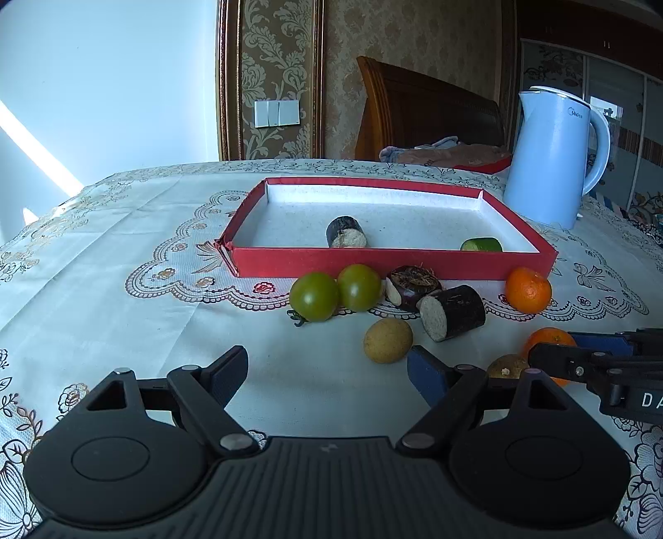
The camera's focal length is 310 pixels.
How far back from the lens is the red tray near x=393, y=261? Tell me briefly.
It's 24.3 centimeters away.
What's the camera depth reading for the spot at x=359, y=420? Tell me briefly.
14.9 centimeters, roughly.
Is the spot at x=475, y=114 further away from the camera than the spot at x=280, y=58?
yes
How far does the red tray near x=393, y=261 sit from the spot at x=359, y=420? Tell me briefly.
Straight line: 13.2 centimeters.
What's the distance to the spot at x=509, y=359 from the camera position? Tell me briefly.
Estimated at 16.3 centimeters.
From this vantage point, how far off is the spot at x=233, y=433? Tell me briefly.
The depth is 6.2 centimeters.
